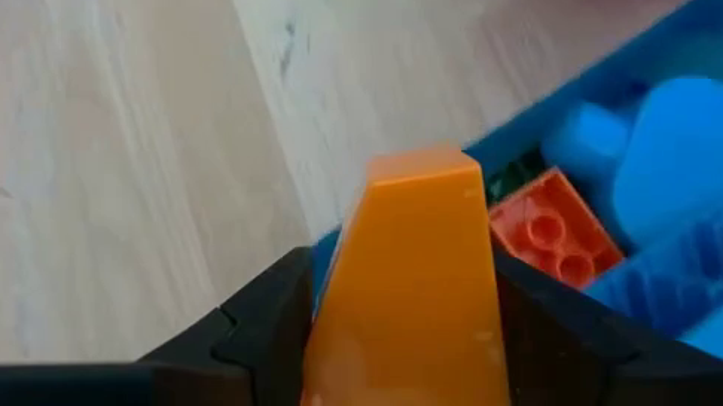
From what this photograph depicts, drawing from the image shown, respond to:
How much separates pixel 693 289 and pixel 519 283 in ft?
0.257

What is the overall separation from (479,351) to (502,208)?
0.090 meters

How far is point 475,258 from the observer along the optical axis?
0.082 meters

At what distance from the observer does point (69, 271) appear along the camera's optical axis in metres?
0.211

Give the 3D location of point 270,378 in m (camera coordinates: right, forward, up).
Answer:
(-0.013, 0.067, -0.024)

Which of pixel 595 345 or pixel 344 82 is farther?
pixel 344 82

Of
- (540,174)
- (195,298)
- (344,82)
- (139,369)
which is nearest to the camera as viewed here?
(139,369)

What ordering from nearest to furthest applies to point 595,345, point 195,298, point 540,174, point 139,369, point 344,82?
point 139,369, point 595,345, point 540,174, point 195,298, point 344,82

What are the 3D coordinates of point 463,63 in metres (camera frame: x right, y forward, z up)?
(0.049, 0.232, 0.068)

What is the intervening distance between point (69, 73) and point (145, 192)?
0.256ft

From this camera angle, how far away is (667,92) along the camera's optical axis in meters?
0.167

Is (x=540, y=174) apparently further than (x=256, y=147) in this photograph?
No

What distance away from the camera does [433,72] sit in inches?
9.11

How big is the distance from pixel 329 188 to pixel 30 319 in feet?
0.470

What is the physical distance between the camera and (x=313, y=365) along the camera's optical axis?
3.37 inches

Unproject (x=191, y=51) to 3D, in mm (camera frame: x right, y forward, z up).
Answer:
(-86, 235, 76)

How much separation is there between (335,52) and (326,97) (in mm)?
24

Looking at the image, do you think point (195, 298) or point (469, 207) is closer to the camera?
point (469, 207)

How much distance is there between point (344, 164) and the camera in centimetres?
22.1

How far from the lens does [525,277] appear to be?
8.8 cm

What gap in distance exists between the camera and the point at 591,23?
0.778 feet

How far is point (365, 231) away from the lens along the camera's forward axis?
8.2 cm
